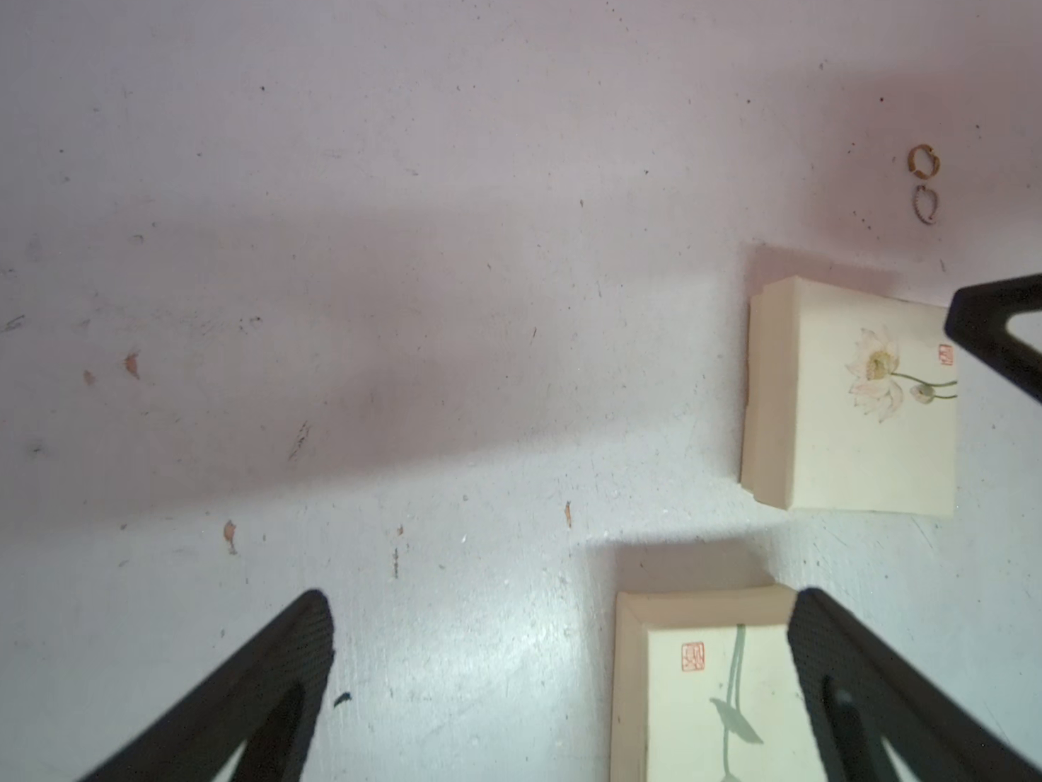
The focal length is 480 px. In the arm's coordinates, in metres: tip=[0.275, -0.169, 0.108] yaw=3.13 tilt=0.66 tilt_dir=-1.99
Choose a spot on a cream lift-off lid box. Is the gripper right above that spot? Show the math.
Cream lift-off lid box: at (849, 403)
Where the gripper would land: (488, 522)
Offset right in the image ~ 0.141 m
Offset up in the image ~ 0.043 m
Image right, in the arm's axes = (cos(yaw), sin(yaw)) = (cos(3.13), sin(3.13)) = (-1.000, 0.012)
Image up, in the arm's axes = (-sin(yaw), cos(yaw)) = (-0.012, -1.000)
Move = offset right * image right + offset up * image up = 0.141 * (-1.000, 0.012) + 0.043 * (-0.012, -1.000) = (-0.142, -0.041) m
New position = tip + move = (0.275, -0.169) + (-0.142, -0.041) = (0.133, -0.210) m
Length of the move = sqrt((-0.142)**2 + (-0.041)**2) = 0.148 m
Lined up (within 0.02 m)? 0.148 >= 0.02, so no
